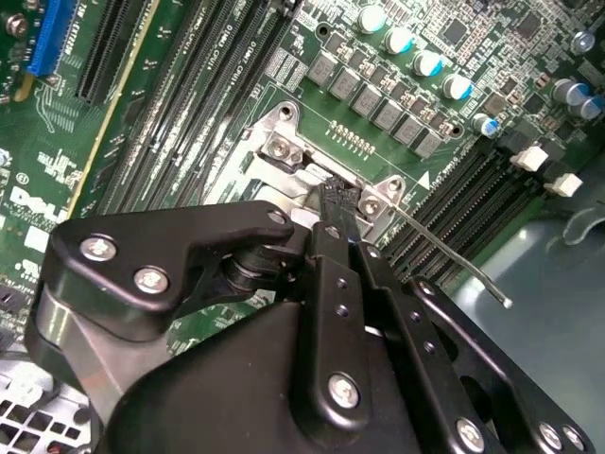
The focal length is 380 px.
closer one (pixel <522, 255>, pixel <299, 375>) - Pixel <299, 375>.
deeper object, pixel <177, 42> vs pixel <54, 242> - Pixel <177, 42>.
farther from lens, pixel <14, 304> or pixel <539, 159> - Pixel <14, 304>.
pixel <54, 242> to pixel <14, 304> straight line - 17 centimeters.
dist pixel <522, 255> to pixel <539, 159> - 5 centimeters.
